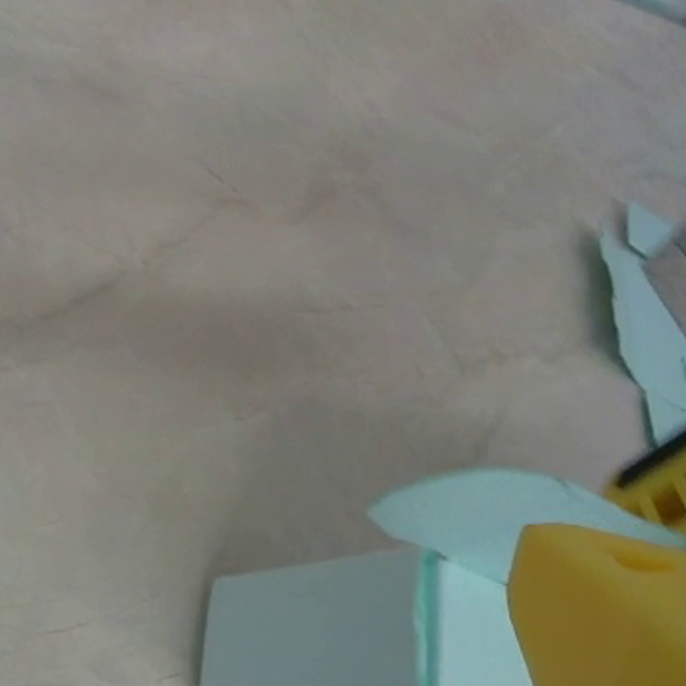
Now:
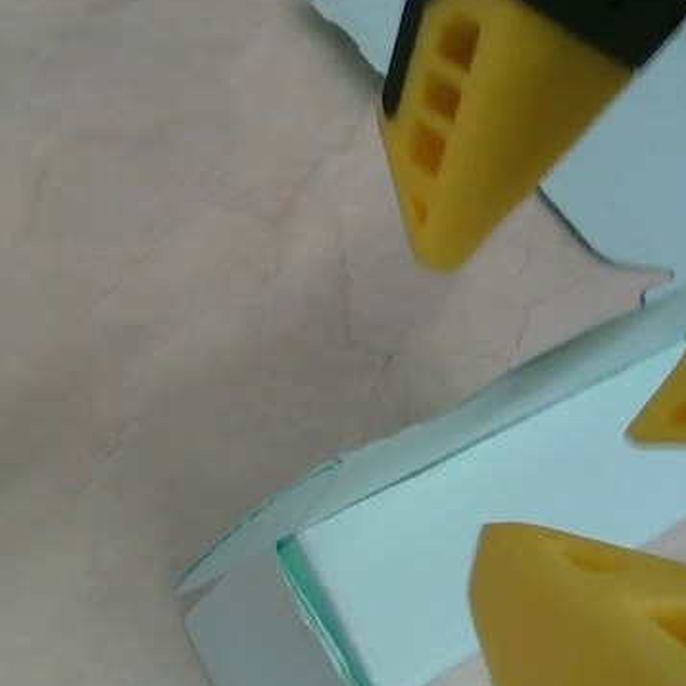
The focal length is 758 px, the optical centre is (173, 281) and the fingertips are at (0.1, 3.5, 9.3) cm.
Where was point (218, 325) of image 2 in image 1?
[372, 398]
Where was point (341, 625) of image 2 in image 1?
[438, 646]
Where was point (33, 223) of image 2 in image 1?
[295, 223]
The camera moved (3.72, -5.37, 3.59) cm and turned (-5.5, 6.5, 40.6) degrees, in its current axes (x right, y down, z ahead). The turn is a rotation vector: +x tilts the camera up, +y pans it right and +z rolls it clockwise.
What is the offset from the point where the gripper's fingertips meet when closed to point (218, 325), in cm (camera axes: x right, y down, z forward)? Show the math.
Same point in image 1: (372, 398)
Lens distortion: small
Corrected for the turn = (372, 398) rotated by (5.5, -6.5, -40.6) degrees = (292, 204)
Parallax in y = 204 - 325 = -121 px
Pixels from centre = 204 - 281 = -77 px
Depth = (focal length · move down - pixels from centre · move ahead) / parallax = (758 · (-5.37) - (-77) · 3.59) / (-121) = (-4070.46 - (-276.43)) / (-121) = -3794.03 / (-121) = 31.4 cm
Right of the camera = (x - centre x) · depth / focal length = (218 - 173) · 31.4 / 758 = 1.9 cm
Down from the camera = (y - centre y) · depth / focal length = (325 - 281) · 31.4 / 758 = 1.8 cm
From the fingertips = (right, down, depth) - fingertips = (1.9, 1.8, 31.4) - (0.1, 3.5, 9.3) = (1.8, -1.7, 22.1) cm
Between the fingers? no
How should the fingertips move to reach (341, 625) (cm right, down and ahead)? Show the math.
Same point in image 1: (438, 646)
Lens distortion: small
Corrected for the turn = (438, 646) rotated by (5.5, -6.5, -40.6) degrees = (481, 342)
Parallax in y = 342 - 625 = -283 px
Pixels from centre = 342 - 281 = 61 px
Depth = (focal length · move down - pixels from centre · move ahead) / parallax = (758 · (-5.37) - 61 · 3.59) / (-283) = (-4070.46 - 218.99) / (-283) = -4289.45 / (-283) = 15.2 cm
Right of the camera = (x - centre x) · depth / focal length = (341 - 173) · 15.2 / 758 = 3.4 cm
Down from the camera = (y - centre y) · depth / focal length = (625 - 281) · 15.2 / 758 = 6.9 cm
From the fingertips = (right, down, depth) - fingertips = (3.4, 6.9, 15.2) - (0.1, 3.5, 9.3) = (3.3, 3.4, 5.9) cm
Between the fingers? no
